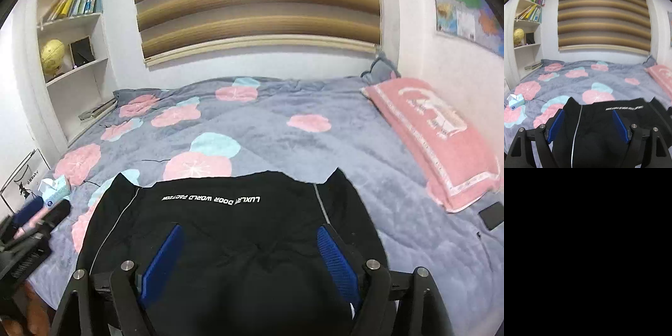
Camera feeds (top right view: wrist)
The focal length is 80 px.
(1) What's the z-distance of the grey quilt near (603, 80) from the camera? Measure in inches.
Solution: The estimated depth of the grey quilt near (603, 80) from the camera is 28 in.
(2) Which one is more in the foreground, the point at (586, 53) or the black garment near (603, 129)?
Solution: In the comparison between the point at (586, 53) and the black garment near (603, 129), the closer to the camera is the black garment near (603, 129).
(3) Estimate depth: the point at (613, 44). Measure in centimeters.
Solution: In camera coordinates, the point at (613, 44) has a depth of 95 cm.
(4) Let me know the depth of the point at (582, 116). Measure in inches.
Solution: From where the picture was taken, the point at (582, 116) is about 12 in away.
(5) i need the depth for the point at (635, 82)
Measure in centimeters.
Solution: The distance between the lens and the point at (635, 82) is 66 cm.
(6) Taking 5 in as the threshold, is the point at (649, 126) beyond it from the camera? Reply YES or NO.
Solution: YES
